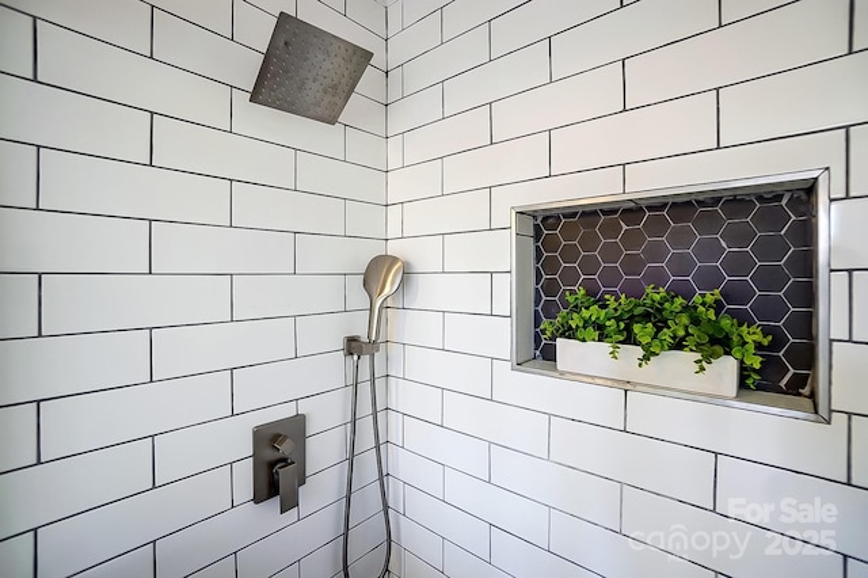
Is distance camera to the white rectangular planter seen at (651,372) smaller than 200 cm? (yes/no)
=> yes
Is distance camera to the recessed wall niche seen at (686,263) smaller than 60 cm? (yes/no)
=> no
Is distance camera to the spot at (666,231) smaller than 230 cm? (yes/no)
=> yes
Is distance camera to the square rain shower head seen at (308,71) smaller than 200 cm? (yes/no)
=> yes
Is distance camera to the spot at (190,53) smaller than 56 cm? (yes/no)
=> no
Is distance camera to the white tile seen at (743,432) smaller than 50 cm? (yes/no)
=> no
